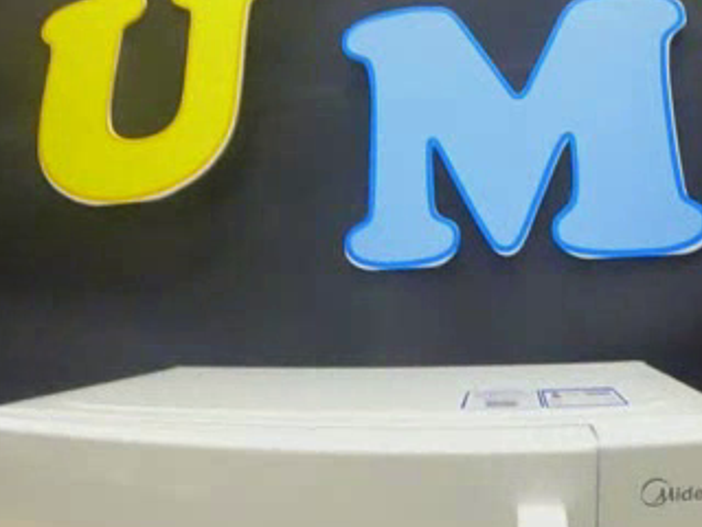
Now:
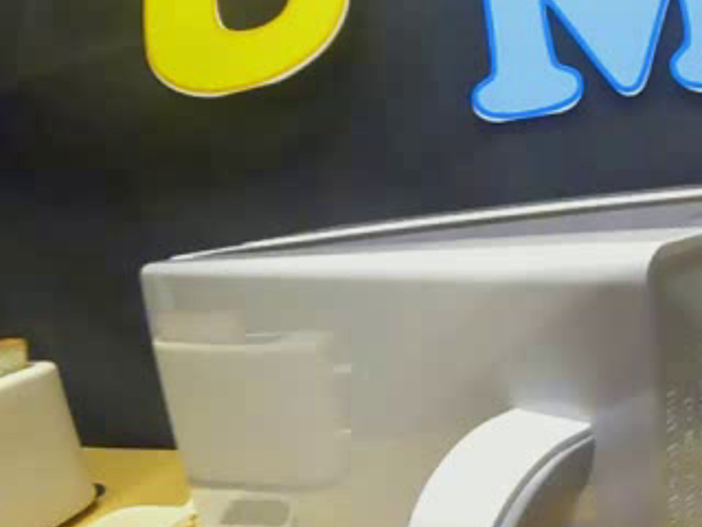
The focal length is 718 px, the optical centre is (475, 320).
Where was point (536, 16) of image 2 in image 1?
[421, 159]
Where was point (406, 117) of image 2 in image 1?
[284, 249]
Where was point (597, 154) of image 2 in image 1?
[469, 312]
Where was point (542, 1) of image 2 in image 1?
[430, 143]
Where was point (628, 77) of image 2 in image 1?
[506, 236]
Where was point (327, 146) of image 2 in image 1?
[205, 268]
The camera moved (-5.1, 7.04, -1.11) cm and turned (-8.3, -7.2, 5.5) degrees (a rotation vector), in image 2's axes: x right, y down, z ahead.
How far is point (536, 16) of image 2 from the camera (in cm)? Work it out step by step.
Same point in image 1: (421, 159)
Lens distortion: too large to triangulate
Depth by eye: about 64.0 cm
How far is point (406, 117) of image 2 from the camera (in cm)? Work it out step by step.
Same point in image 1: (284, 249)
Lens distortion: too large to triangulate
Depth by eye: about 68.9 cm
